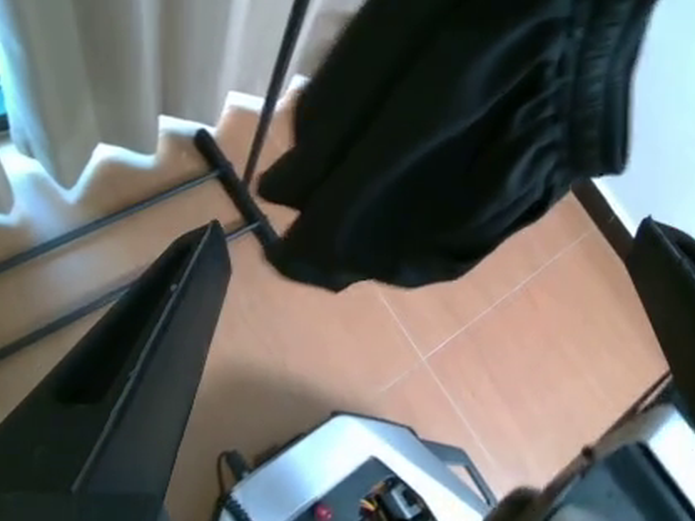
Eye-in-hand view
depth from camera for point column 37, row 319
1172 millimetres
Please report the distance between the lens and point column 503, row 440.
1385 millimetres
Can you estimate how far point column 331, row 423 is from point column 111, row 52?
776 millimetres
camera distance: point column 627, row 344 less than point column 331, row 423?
no
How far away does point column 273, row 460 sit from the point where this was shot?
983 millimetres
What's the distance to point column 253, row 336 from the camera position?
1289 millimetres
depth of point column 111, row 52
1007 millimetres
